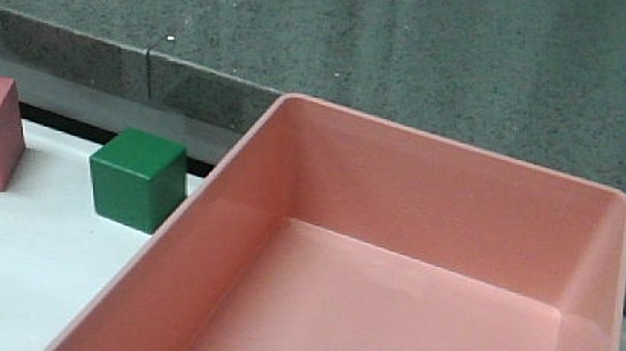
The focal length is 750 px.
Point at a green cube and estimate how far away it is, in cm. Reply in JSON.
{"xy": [138, 170], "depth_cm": 51.0}
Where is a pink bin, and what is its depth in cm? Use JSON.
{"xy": [413, 284], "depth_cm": 52.8}
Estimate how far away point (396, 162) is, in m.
0.504
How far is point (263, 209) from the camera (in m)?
0.514
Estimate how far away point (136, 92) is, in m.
0.558
